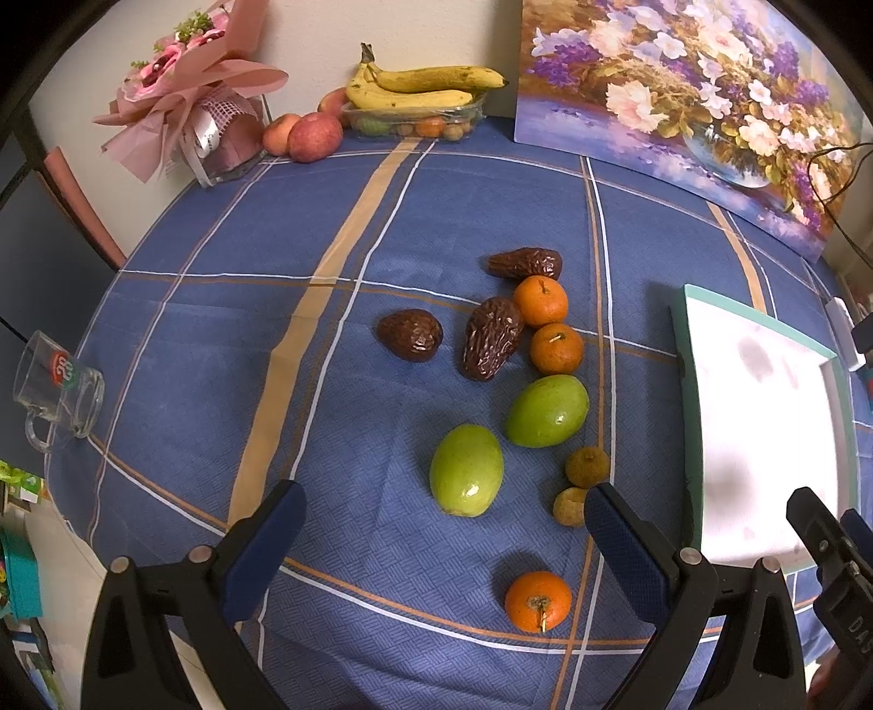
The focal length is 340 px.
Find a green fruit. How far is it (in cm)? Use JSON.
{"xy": [468, 459], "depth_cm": 16.7}
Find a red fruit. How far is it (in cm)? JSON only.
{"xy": [316, 136], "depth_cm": 32.1}
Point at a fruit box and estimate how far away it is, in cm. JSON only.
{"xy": [450, 124], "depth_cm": 33.9}
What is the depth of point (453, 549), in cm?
17.8
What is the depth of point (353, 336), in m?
0.237
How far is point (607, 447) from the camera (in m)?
0.198
